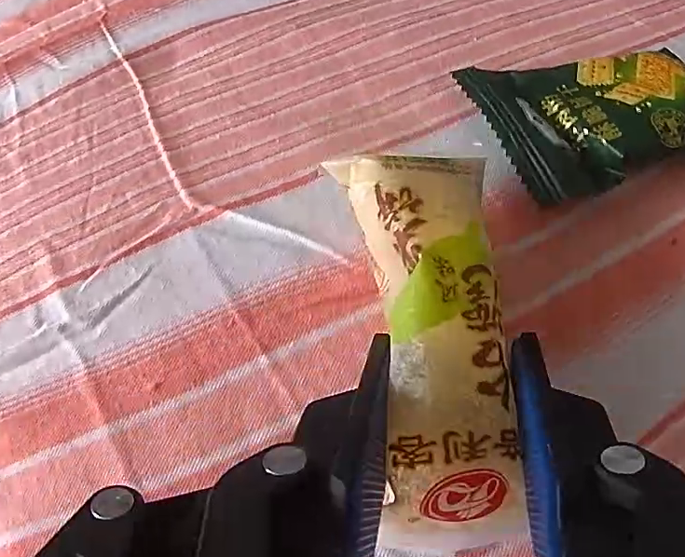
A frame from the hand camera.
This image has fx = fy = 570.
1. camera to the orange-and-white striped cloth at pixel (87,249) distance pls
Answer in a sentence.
I'd say 6.2 in.
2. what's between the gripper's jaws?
a cream-colored wrapped snack
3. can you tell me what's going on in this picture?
a black and blue gripper has a pale wrapped snack between its jaws over a red and white striped cloth, with a dark green packet lying nearby.
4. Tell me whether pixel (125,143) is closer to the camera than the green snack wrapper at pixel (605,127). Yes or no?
No
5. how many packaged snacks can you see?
two
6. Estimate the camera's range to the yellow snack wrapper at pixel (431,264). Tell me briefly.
Roughly 4.5 in.
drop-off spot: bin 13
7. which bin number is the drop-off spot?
the drop-off spot is bin 13.
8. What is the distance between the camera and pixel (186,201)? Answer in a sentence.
It's about 6.3 in away.
